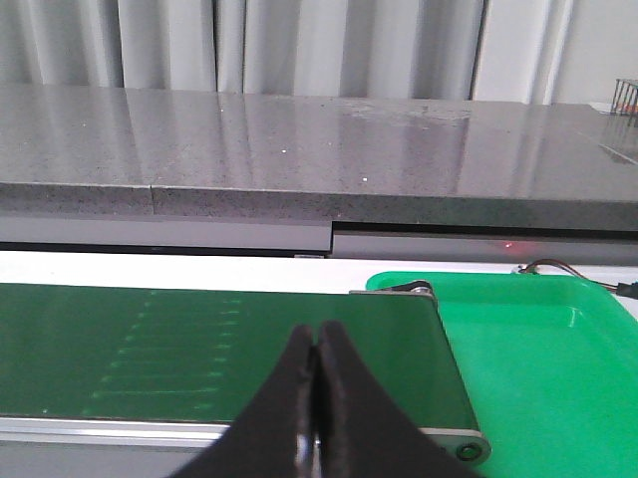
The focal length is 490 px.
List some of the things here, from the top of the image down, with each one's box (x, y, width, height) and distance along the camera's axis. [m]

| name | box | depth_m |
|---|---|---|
| green tray | [367, 272, 271, 206] | 0.463 |
| black cable connector | [616, 282, 22, 18] | 0.572 |
| dark green board | [0, 284, 477, 145] | 0.362 |

